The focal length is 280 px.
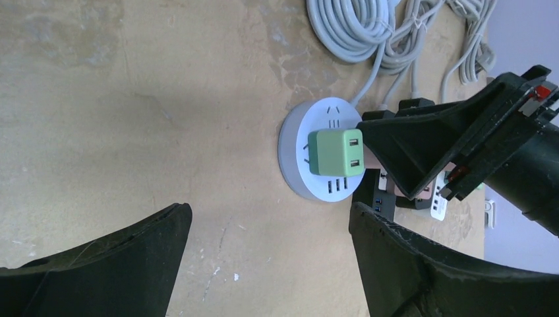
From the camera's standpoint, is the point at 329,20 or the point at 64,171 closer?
the point at 64,171

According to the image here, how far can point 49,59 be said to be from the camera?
0.18 meters

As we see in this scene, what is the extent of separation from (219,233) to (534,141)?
241 millimetres

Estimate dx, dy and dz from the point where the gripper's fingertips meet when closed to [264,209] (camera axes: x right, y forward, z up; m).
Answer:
(-0.012, 0.129, -0.022)

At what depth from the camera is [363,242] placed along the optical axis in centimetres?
12.5

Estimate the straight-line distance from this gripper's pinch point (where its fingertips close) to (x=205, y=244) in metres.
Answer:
0.12

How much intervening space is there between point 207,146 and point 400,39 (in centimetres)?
29.6

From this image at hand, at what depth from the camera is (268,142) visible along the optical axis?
0.28 meters

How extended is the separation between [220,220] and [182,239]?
0.378 feet

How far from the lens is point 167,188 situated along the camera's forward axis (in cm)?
22.3

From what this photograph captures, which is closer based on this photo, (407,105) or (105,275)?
(105,275)

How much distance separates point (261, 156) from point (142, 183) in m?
0.11

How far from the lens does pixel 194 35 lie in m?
0.23

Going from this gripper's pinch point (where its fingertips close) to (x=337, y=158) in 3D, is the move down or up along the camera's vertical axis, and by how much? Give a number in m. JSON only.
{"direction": "up", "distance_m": 0.027}

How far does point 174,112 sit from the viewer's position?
22.4 cm

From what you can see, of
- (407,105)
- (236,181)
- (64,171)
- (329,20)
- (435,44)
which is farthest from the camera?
(435,44)

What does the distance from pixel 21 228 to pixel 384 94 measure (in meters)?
0.40

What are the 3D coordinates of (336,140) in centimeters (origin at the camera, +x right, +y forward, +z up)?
(4.5, 24.0, 1.8)

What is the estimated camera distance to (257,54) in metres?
0.27

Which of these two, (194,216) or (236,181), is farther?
(236,181)

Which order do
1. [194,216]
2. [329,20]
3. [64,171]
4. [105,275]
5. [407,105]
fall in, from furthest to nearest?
1. [407,105]
2. [329,20]
3. [194,216]
4. [64,171]
5. [105,275]

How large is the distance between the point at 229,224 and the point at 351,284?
0.654 feet

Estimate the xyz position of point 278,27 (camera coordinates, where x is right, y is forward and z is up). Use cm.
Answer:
(-0.5, 28.2, 13.3)

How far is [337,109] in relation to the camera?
0.29m

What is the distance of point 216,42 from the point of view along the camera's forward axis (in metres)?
0.24

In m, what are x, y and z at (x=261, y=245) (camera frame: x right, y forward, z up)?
(-0.022, 0.277, -0.082)

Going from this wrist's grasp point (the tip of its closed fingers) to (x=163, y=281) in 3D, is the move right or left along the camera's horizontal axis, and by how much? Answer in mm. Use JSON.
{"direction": "left", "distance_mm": 41}
